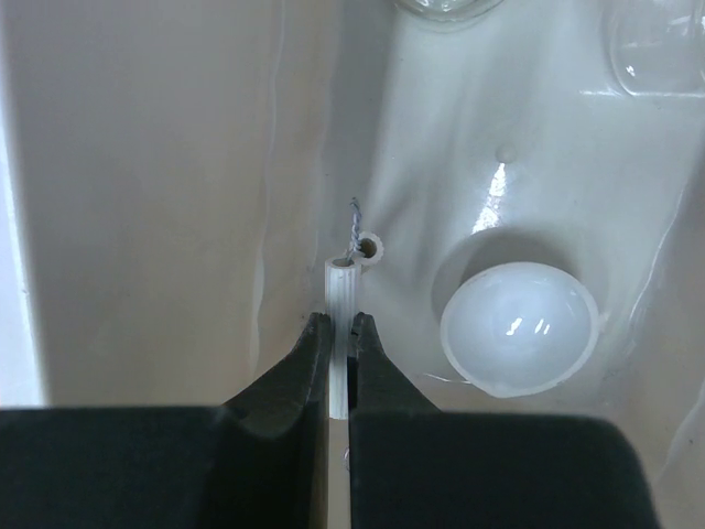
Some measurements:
Depth of the spot at pixel (474, 75) from the viewer in centimeters? Leave out the unit.
18.7
Report the point-to-point distance between the spot at pixel (311, 35) and the spot at pixel (362, 230). In centimeters, please. Leave out the unit.
8.4
In three-dimensional space, how far apart are the spot at pixel (47, 324) and the spot at pixel (361, 166) in centimeters? Leave out the unit.
14.5
Which is more close to camera, the spot at pixel (361, 166) or the spot at pixel (147, 174)?
spot at pixel (147, 174)
Between the spot at pixel (324, 109) and the spot at pixel (147, 174), how far is it in centimeters? Leave out the unit.
10.8
